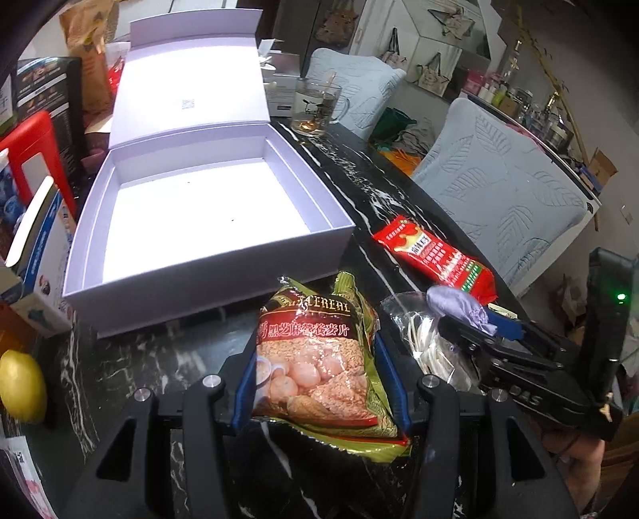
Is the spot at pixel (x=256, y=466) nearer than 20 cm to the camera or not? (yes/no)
Yes.
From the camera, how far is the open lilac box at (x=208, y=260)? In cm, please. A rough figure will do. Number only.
14
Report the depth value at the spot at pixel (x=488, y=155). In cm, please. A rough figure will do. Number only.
46
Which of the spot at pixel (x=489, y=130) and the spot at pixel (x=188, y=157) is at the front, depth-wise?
spot at pixel (x=188, y=157)
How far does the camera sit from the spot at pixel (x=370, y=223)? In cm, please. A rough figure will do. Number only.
28
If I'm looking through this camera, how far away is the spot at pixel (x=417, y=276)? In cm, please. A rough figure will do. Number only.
25
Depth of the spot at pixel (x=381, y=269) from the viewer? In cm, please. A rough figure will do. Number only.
24
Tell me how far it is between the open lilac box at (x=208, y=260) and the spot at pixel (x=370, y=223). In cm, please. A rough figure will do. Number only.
20
